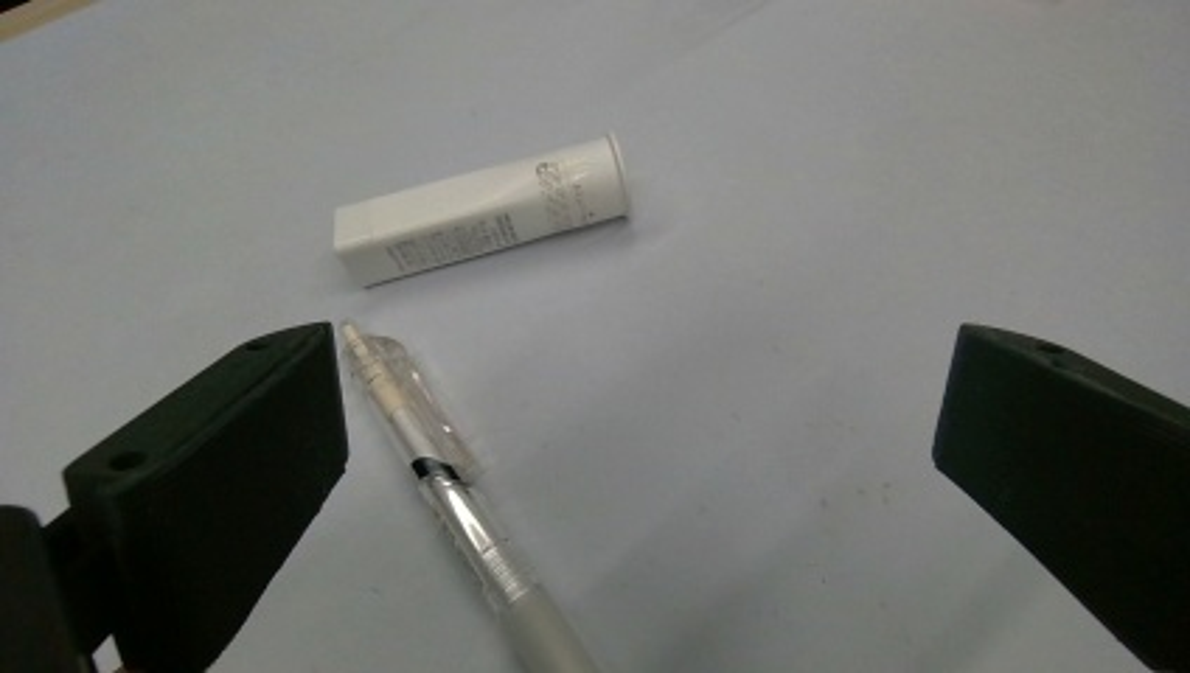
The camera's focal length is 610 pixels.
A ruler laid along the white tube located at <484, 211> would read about 0.09m.
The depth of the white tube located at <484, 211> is 0.18m.
